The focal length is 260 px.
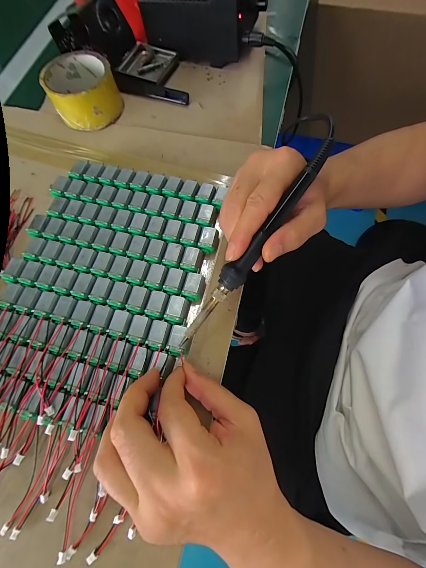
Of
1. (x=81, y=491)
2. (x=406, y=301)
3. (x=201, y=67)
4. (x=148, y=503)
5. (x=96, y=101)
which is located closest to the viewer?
(x=148, y=503)

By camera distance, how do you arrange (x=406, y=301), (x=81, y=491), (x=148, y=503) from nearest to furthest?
1. (x=148, y=503)
2. (x=81, y=491)
3. (x=406, y=301)

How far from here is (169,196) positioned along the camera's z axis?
0.973ft

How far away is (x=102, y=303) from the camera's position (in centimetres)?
25.5

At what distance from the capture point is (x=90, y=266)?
269 mm

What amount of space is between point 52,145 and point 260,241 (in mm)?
320

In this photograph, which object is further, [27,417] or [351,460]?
[351,460]

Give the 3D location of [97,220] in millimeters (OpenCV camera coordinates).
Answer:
(-126, -69, 286)

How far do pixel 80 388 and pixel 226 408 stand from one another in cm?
12.8

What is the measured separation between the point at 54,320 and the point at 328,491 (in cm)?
37.0

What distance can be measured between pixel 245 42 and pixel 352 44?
0.533 m

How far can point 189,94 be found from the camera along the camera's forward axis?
0.366 metres

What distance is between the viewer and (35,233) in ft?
0.929

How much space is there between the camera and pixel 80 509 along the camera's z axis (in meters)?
0.207

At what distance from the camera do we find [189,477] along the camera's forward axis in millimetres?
151

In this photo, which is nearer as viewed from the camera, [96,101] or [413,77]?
[96,101]

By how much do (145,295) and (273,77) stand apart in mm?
386

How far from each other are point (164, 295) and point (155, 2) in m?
0.384

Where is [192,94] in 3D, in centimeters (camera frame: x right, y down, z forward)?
(-2.8, -26.6, 36.9)

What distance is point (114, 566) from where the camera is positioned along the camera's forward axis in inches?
7.79

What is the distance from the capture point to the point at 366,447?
0.946 feet

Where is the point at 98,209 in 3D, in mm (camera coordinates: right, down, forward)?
(-128, -83, 293)

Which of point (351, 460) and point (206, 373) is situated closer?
point (206, 373)
